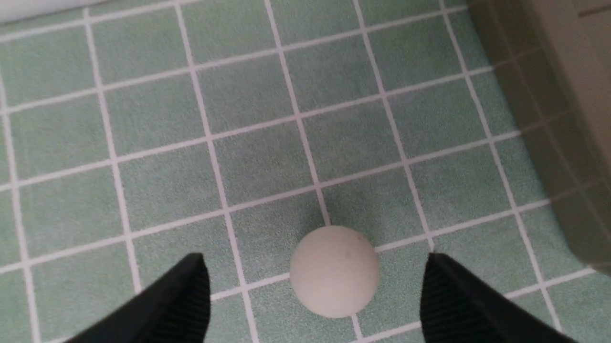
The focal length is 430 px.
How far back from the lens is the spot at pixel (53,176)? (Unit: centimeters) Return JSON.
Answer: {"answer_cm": 23}
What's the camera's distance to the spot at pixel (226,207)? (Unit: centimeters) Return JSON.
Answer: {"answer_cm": 23}
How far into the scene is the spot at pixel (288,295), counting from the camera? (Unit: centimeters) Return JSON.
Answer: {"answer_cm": 22}
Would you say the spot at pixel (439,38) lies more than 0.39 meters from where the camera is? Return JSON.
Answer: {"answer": false}
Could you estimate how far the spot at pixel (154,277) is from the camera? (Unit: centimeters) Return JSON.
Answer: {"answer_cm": 22}
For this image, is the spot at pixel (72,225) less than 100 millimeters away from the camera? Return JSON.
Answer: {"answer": false}
